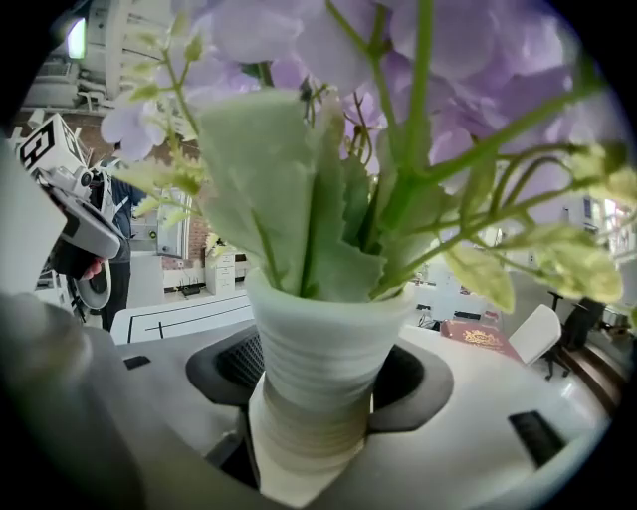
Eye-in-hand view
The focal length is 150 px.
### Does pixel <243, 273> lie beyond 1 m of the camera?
Yep.

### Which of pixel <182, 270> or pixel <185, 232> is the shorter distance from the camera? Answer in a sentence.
Pixel <185, 232> is nearer.

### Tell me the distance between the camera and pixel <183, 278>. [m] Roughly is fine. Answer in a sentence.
It's roughly 2.0 m from the lens.

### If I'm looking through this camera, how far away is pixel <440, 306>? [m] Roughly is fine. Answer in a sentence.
Pixel <440, 306> sits about 1.7 m away.

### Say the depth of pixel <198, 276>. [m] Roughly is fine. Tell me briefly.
Approximately 2.2 m.

